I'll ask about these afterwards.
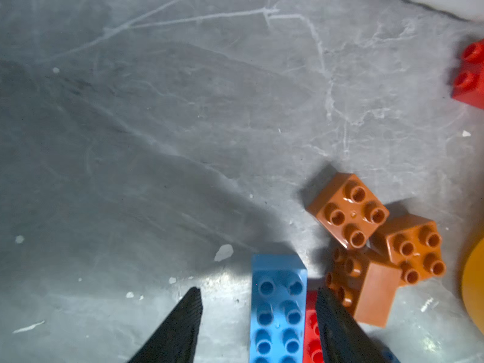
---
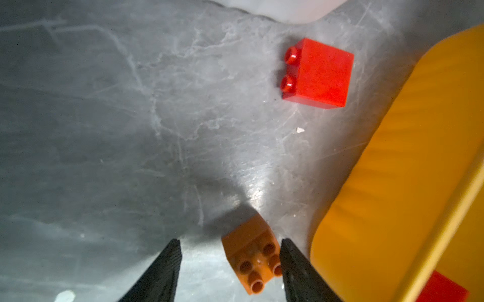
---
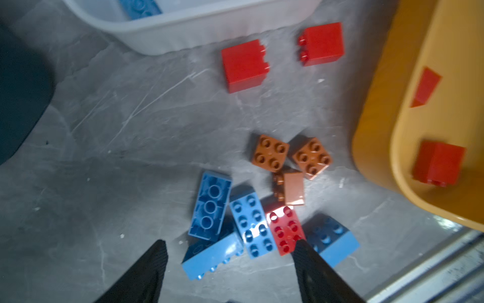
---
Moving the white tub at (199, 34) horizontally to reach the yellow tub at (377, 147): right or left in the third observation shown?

right

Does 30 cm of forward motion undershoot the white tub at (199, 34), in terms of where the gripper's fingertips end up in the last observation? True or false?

False.

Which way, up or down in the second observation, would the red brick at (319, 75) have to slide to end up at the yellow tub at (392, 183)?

down

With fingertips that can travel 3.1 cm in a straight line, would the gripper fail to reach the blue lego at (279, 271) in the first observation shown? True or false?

False.

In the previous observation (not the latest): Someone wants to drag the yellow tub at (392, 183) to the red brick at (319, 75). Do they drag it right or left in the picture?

left

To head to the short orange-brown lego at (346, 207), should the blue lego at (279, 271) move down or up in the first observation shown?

up

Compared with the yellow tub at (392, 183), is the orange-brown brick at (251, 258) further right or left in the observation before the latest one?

left

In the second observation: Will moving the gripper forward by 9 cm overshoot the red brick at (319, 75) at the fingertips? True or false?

True.

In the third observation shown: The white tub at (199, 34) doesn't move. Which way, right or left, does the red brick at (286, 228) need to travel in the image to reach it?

left

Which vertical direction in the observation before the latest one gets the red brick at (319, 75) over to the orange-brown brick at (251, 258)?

down

